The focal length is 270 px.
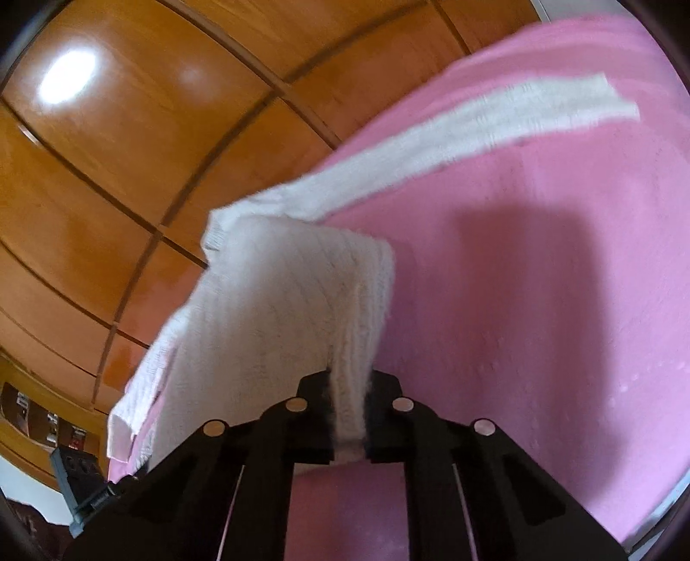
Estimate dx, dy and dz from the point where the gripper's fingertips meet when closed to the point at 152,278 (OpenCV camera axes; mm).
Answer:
(-452, -57, 383)

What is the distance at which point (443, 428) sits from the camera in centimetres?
6.7

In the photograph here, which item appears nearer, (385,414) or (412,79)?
(385,414)

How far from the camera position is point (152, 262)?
1.600 feet

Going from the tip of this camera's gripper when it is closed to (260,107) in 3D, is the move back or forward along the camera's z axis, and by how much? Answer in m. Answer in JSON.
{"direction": "forward", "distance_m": 0.236}

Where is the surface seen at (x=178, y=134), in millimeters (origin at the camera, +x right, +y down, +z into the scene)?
(-292, -272, 347)

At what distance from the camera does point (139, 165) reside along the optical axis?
35.2cm

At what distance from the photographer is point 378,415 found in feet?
0.258

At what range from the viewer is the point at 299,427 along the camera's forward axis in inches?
2.94

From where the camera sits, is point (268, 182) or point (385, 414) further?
point (268, 182)

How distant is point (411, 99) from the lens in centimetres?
36.5

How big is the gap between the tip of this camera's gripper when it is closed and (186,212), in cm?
48.2

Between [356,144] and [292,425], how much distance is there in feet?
1.398

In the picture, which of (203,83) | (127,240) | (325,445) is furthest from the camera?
(127,240)

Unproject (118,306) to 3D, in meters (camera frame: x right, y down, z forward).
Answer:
(-0.604, 0.050, 0.524)

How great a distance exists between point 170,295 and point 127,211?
238 mm

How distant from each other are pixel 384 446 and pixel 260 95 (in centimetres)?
49.3

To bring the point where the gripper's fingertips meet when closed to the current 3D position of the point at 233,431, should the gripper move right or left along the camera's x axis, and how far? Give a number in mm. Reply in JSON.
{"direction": "left", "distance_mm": 36}

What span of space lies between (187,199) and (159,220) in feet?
0.268

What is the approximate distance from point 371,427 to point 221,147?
488 mm

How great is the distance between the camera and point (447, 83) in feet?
1.030

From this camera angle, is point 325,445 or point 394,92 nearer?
point 325,445

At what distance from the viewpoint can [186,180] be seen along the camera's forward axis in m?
0.408

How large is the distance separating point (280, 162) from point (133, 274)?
1.426 feet

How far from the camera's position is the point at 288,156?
1.441 ft

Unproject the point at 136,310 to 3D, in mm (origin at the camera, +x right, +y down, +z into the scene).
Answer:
(-549, 61, 549)

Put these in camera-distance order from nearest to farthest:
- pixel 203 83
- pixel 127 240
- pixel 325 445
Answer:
pixel 325 445 → pixel 203 83 → pixel 127 240
